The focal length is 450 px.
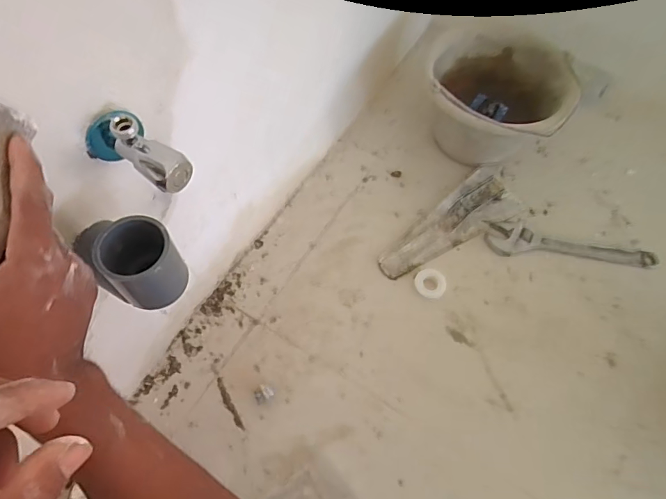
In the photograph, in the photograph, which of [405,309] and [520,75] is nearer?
[405,309]

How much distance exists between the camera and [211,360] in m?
0.68

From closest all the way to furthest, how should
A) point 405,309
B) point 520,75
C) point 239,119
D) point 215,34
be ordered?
point 215,34 → point 239,119 → point 405,309 → point 520,75

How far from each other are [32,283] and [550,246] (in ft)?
2.46

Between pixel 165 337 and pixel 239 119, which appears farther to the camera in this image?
pixel 165 337

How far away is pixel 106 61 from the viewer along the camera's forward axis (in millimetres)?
348

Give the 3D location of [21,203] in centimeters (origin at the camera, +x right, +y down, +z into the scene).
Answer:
(-18.8, -2.8, 27.0)

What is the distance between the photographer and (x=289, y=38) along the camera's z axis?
0.55 metres

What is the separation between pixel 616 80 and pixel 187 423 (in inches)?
40.50

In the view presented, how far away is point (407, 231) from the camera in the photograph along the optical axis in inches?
30.73

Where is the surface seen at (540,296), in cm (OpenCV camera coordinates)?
(33.8, 7.7, 72.9)

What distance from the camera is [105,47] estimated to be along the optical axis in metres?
0.34

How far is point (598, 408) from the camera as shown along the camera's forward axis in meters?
0.66

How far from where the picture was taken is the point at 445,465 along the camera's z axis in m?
0.64

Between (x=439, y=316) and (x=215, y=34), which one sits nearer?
(x=215, y=34)

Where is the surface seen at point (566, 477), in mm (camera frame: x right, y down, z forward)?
(329, 322, 630)

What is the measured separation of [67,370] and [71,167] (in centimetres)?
16.6

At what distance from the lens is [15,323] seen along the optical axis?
0.26 m

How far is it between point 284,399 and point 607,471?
1.526 ft

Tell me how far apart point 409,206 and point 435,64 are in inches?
9.77

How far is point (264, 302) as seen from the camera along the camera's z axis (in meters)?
0.73

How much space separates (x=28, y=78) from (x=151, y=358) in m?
0.46

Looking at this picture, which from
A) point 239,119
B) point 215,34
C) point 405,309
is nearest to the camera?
point 215,34
